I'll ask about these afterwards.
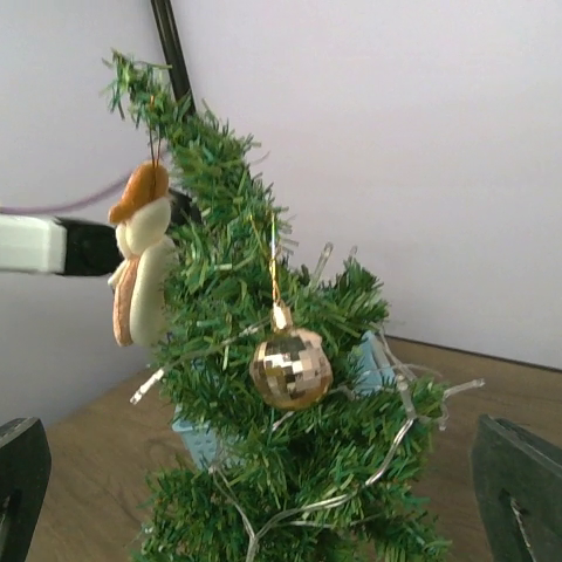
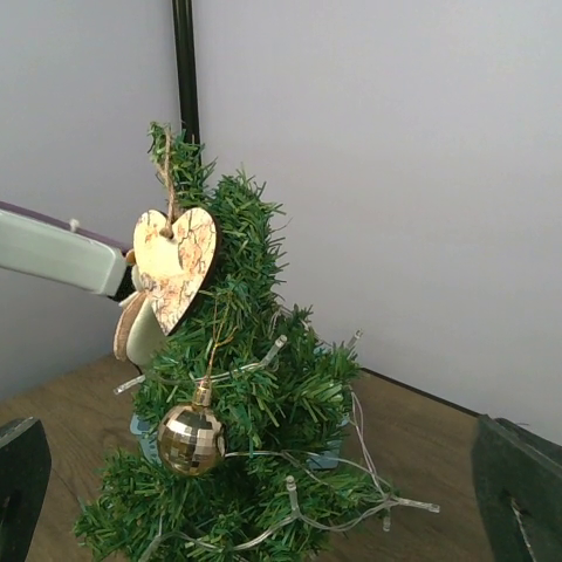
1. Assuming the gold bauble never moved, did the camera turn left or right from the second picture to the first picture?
left
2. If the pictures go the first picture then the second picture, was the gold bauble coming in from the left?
no
